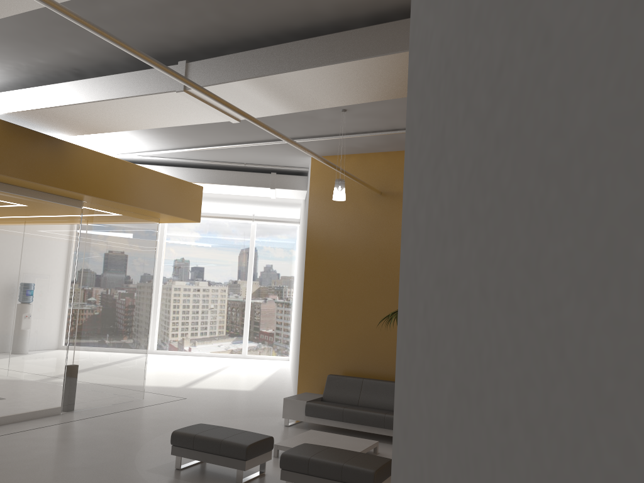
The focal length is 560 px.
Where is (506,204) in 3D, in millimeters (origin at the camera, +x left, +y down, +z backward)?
(-314, -63, -948)

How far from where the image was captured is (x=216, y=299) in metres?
17.6

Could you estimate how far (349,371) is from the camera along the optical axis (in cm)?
925

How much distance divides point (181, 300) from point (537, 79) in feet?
57.3

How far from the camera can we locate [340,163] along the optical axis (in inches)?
385

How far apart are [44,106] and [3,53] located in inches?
27.2

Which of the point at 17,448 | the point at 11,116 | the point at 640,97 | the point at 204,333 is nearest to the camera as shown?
the point at 640,97

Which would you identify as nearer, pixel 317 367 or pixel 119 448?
pixel 119 448

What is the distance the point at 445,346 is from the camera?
1.24 m

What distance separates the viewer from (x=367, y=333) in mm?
9189

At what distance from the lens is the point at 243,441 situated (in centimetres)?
589

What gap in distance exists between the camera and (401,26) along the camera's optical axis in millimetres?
4768

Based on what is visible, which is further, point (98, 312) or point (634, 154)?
point (98, 312)

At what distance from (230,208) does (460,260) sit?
51.4 feet

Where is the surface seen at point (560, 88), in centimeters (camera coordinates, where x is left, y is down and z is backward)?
(-33, -21, -78)

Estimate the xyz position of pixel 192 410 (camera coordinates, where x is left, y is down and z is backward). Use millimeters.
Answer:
(2165, 2815, -9298)

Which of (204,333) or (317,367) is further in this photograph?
(204,333)

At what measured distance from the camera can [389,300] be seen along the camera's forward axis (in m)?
9.09

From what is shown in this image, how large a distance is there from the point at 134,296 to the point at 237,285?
794 cm

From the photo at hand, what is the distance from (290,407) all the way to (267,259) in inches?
381

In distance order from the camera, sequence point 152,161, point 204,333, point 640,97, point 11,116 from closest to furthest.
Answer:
point 640,97, point 11,116, point 152,161, point 204,333

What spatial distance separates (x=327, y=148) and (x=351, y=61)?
176 inches

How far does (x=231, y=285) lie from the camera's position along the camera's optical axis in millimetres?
17697
